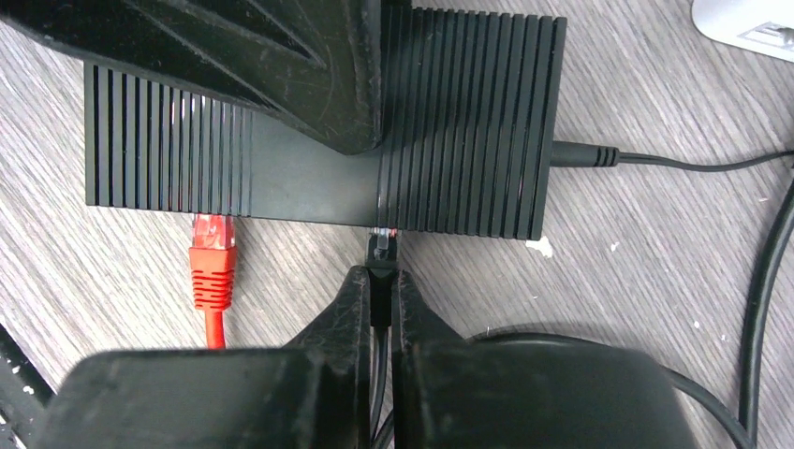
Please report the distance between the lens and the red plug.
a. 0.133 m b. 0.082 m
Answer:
a
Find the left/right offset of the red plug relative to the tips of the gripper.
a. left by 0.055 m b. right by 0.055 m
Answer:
a
